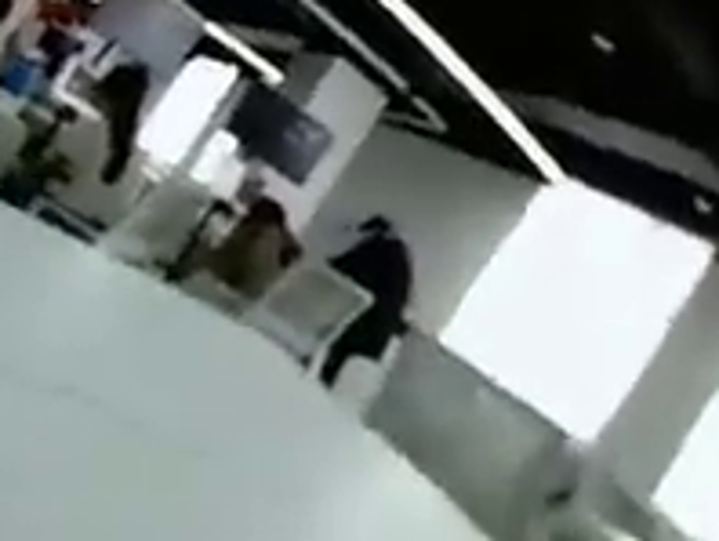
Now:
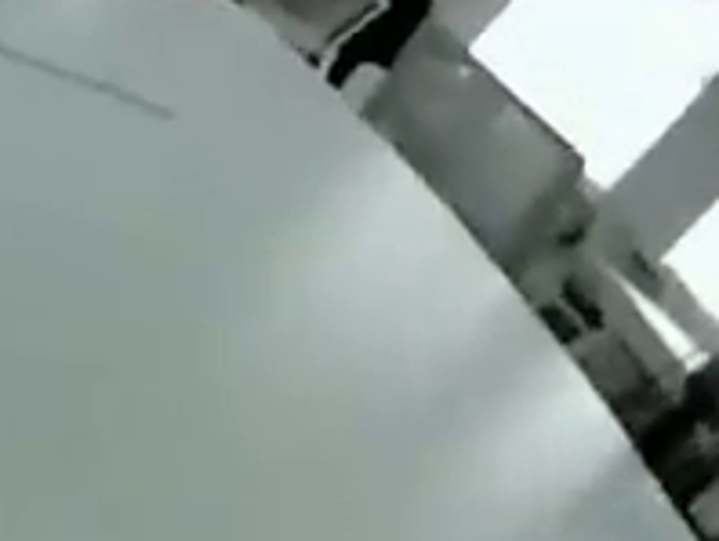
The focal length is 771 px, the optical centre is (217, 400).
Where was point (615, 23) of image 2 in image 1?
[581, 276]
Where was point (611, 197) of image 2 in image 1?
[595, 448]
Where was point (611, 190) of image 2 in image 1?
[594, 442]
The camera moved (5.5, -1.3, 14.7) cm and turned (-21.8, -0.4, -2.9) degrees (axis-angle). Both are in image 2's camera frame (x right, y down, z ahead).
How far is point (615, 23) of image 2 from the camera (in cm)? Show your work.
Match in image 1: (581, 276)
Lens distortion: too large to triangulate
Depth by eye ≈ 420.3 cm
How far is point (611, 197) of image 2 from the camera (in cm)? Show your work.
Match in image 1: (595, 448)
Lens distortion: too large to triangulate
Depth by eye ≈ 430.8 cm
